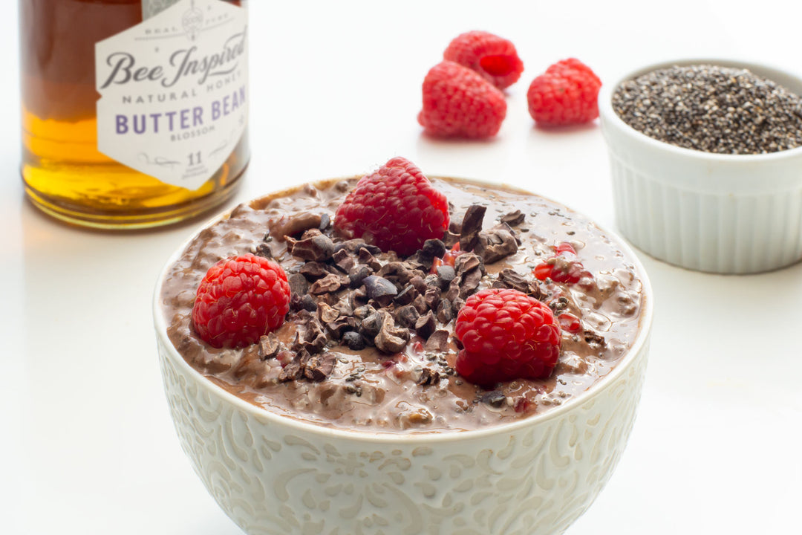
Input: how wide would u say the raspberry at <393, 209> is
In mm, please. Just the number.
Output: 23
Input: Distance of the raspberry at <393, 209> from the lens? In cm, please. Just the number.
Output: 36.4
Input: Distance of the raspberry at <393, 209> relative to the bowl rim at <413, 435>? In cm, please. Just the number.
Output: 7.5
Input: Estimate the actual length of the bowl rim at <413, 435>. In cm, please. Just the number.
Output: 9.9
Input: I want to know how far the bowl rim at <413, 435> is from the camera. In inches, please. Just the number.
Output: 12.1
